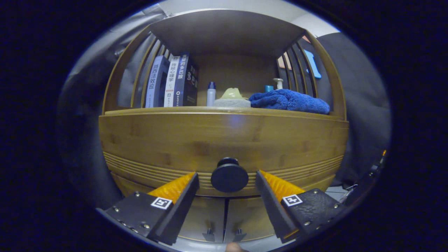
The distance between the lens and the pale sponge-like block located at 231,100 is nineteen centimetres.
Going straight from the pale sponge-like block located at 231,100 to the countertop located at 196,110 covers eight centimetres.
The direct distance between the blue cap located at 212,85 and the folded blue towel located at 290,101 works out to thirty centimetres.
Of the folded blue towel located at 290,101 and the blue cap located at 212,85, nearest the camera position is the folded blue towel.
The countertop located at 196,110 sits fourteen centimetres from the camera.
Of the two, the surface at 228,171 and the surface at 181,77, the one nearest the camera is the surface at 228,171.
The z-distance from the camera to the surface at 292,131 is thirteen centimetres.
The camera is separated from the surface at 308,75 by twenty-seven centimetres.
